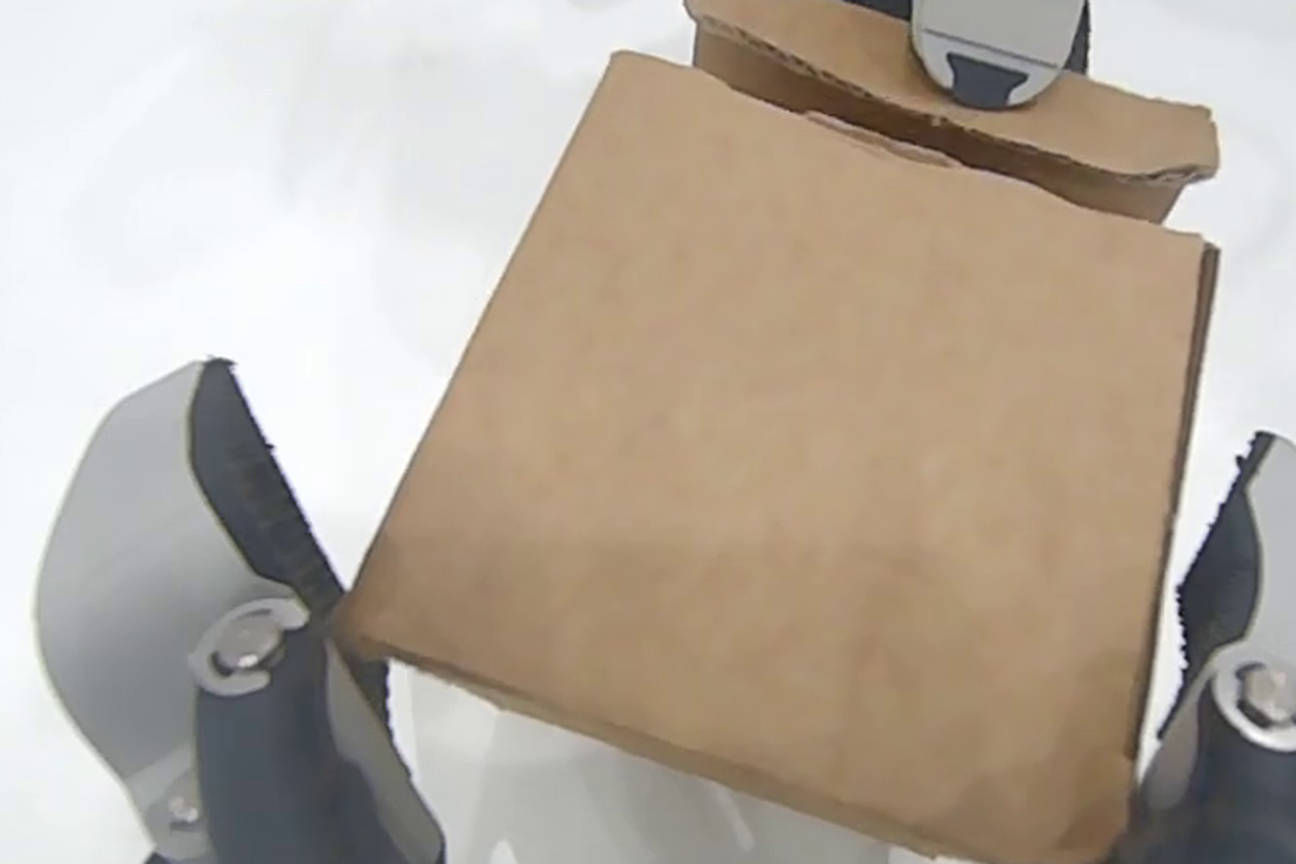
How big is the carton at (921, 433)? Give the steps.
Actual size ≈ 8.5 cm
Edge pixels: (498, 288), (1172, 519)
Size in pixels = √((1172 − 498)² + (519 − 288)²) = 712 px
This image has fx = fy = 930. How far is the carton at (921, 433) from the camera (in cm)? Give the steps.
Distance from the camera = focal length × actual size / size in pixels = 930 × 8.5 / 712 = 11.1 cm
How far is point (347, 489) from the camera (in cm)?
17.9
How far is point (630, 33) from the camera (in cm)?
22.7
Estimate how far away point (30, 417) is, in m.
0.179
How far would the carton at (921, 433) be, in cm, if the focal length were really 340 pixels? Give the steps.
Distance from the camera = focal length × actual size / size in pixels = 340 × 8.5 / 712 = 4.1 cm
